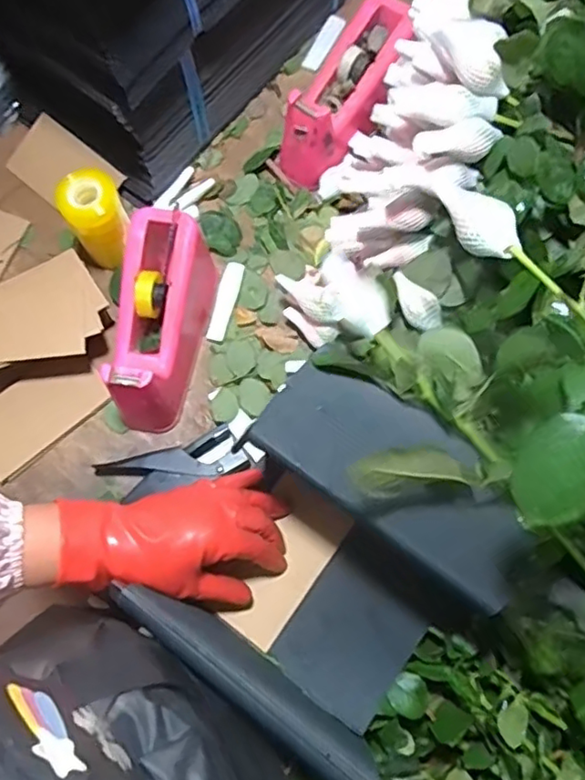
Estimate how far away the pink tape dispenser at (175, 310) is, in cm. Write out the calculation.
Endpoints: (181, 211), (138, 431)
Real size ~ 22.4 cm
Size in pixels = sqrt((181 - 138)**2 + (431 - 211)**2) = 224 px
Focal length ~ 610 px
Distance from the camera = focal length * real size / size in pixels = 610 * 22.4 / 224 = 61.0 cm
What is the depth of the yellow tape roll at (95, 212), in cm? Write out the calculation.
Endpoints: (63, 178), (121, 264)
Real size ~ 11.0 cm
Size in pixels = sqrt((121 - 63)**2 + (264 - 178)**2) = 104 px
Distance from the camera = focal length * real size / size in pixels = 610 * 11.0 / 104 = 64.5 cm
